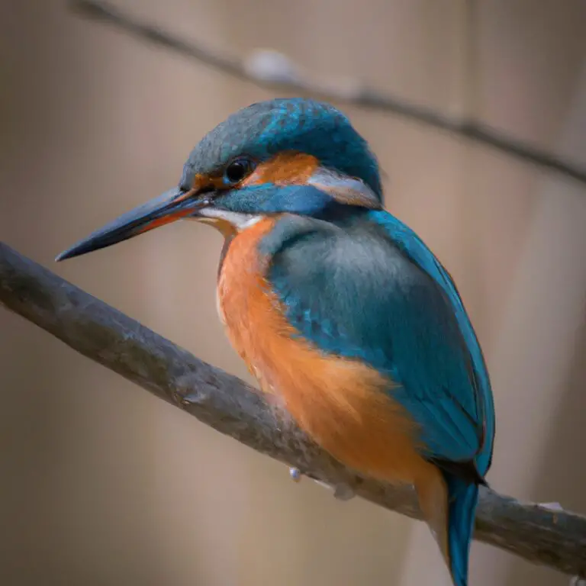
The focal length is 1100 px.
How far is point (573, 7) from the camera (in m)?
0.36
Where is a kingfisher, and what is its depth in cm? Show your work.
Location: (339, 304)
Endpoints: (220, 124), (465, 582)
Apparent span = √((465 - 220)² + (582 - 124)²) = 519 px
Actual span ≈ 13.0 cm
Depth = focal length × actual span / apparent span = 1100 × 13.0 / 519 = 27.6 cm
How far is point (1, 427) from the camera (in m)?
0.33
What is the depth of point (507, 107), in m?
0.37
